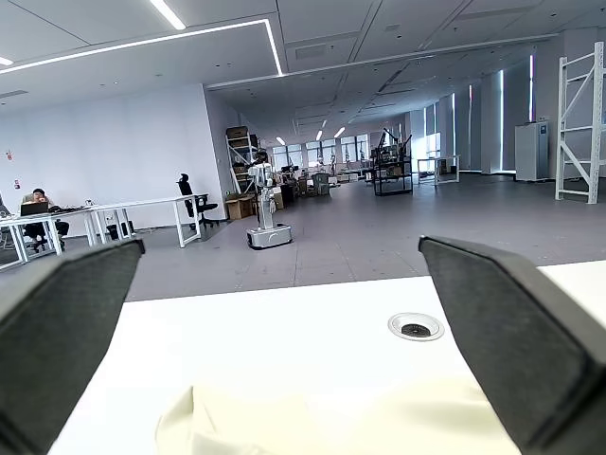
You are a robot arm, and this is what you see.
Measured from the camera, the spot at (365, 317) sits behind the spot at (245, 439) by 150 mm.
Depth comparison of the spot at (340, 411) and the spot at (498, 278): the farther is the spot at (340, 411).
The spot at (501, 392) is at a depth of 60 mm.
